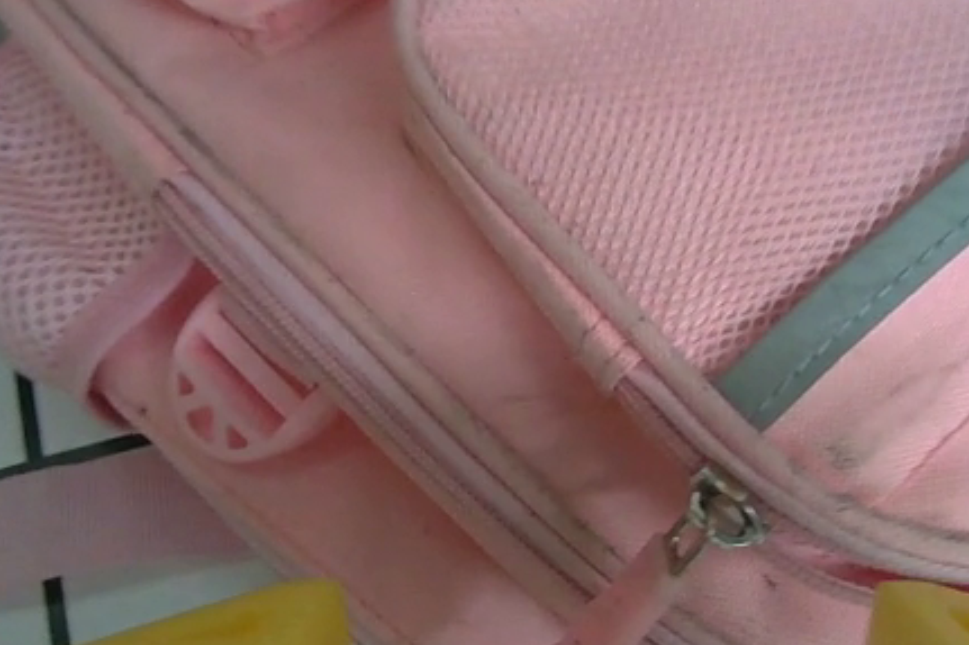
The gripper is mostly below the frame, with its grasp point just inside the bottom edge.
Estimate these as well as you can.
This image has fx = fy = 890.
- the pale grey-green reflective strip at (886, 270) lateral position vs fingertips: 3.6 cm to the right
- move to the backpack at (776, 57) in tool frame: 2.4 cm to the right; 4.7 cm up; 6.2 cm forward
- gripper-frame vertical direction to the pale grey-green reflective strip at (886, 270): up
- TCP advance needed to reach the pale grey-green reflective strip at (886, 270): 3.7 cm
